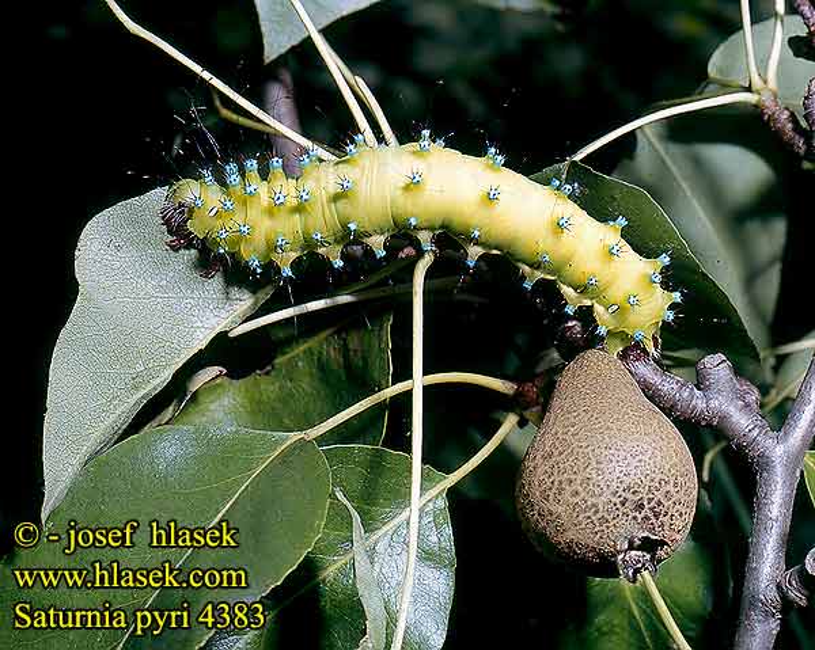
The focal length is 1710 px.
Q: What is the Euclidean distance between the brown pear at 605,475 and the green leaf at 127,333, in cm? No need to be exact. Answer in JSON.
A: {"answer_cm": 9}
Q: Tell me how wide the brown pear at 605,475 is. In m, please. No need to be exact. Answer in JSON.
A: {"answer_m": 0.03}
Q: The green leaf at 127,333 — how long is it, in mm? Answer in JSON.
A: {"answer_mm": 62}
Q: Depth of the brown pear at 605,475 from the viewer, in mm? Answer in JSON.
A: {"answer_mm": 276}
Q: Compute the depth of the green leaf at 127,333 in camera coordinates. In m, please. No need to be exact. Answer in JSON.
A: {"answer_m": 0.31}
